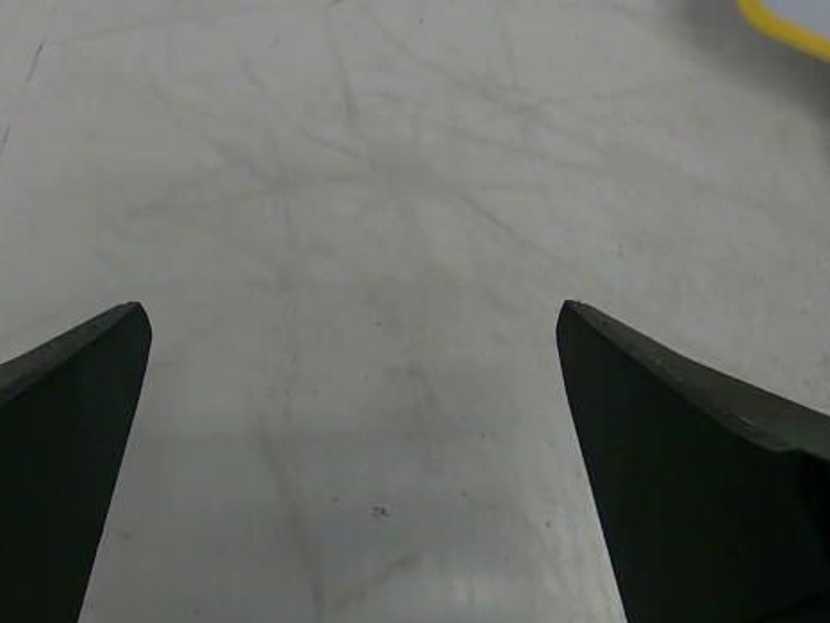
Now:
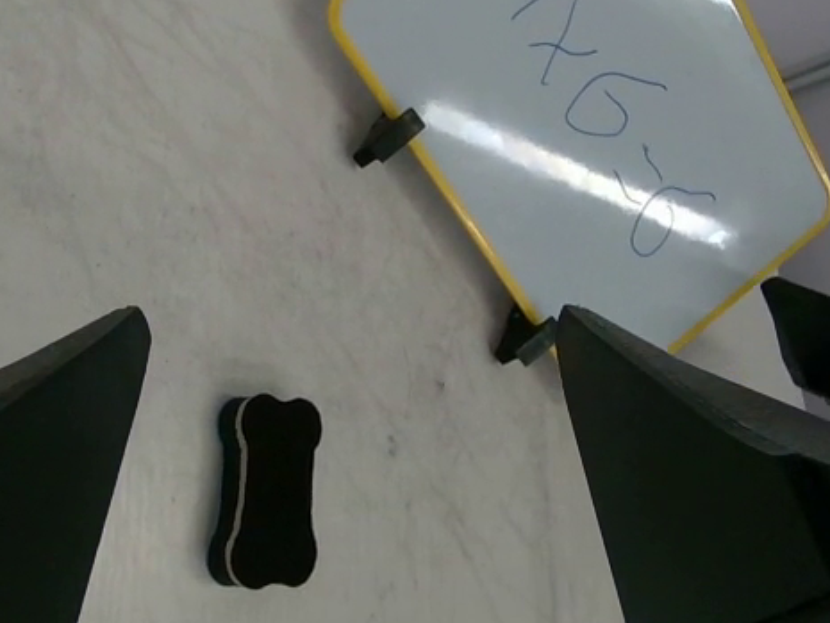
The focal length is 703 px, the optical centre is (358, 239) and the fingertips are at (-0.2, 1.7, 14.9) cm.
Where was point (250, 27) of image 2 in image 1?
[633, 83]
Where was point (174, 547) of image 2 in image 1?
out of view
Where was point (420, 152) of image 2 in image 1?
out of view
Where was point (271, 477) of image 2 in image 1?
out of view
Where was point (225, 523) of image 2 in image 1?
out of view
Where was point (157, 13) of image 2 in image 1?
[504, 135]
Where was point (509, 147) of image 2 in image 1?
out of view
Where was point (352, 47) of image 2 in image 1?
[797, 29]
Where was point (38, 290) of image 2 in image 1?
[481, 589]
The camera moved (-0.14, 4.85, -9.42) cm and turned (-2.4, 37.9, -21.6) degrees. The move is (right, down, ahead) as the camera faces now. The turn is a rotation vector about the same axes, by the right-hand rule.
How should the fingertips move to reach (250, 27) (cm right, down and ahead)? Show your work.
Same point in image 1: (633, 83)
Lens distortion: small
Without the rotation = (633, 83) rotated by (2.4, -37.9, 21.6) degrees = (204, 81)
Disparity in y = 81 - 27 = 54 px
Pixels from centre = 81 - 239 = -158 px
Depth = (focal length * move down - pixels from centre * move ahead) / disparity = (703 * 4.85 - (-158) * (-9.42)) / 54 = (3409.55 - 1488.36) / 54 = 1921.19 / 54 = 35.6 cm
Right of the camera = (x - centre x) * depth / focal length = (250 - 358) * 35.6 / 703 = -5.5 cm
Down from the camera = (y - centre y) * depth / focal length = (27 - 239) * 35.6 / 703 = -10.7 cm
From the fingertips = (right, down, depth) - fingertips = (-5.5, -10.7, 35.6) - (-0.2, 1.7, 14.9) = (-5.3, -12.4, 20.7) cm
If I closed now, would that point be between the fingertips? no
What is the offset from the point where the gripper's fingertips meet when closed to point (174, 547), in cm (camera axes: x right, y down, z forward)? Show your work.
Same point in image 1: out of view, so can't triangulate
Depth ~ 25.9 cm
Right of the camera = (x - centre x) * depth / focal length = (174 - 358) * 25.9 / 703 = -6.8 cm
Down from the camera = (y - centre y) * depth / focal length = (547 - 239) * 25.9 / 703 = 11.3 cm
From the fingertips = (right, down, depth) - fingertips = (-6.8, 11.3, 25.9) - (-0.2, 1.7, 14.9) = (-6.6, 9.6, 11.0) cm
If I closed now, would that point be between the fingertips? no
